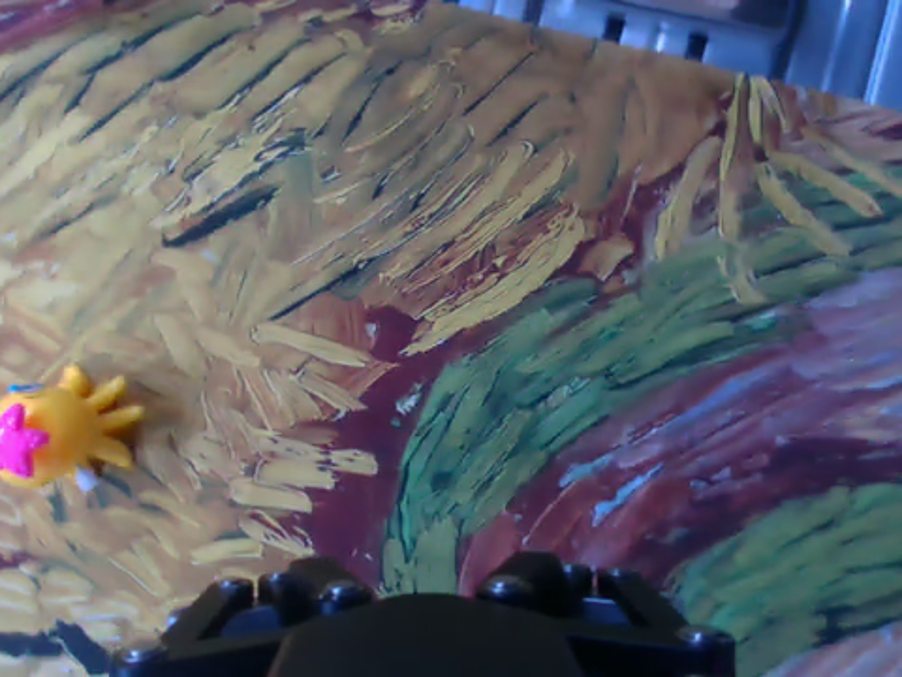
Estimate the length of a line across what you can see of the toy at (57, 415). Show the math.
Real span ≈ 4.4 cm
Edges: (56, 477), (59, 381)
Span in pixels = √((59 − 56)² + (477 − 381)²) = 96 px
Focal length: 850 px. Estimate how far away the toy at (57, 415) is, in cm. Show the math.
Depth = focal length × real span ÷ span in pixels = 850 × 4.4 ÷ 96 = 39.0 cm
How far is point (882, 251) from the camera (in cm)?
39.3
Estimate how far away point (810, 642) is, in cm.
39.2
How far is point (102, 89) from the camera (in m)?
0.421
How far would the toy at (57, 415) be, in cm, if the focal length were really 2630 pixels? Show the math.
Depth = focal length × real span ÷ span in pixels = 2630 × 4.4 ÷ 96 = 120.5 cm
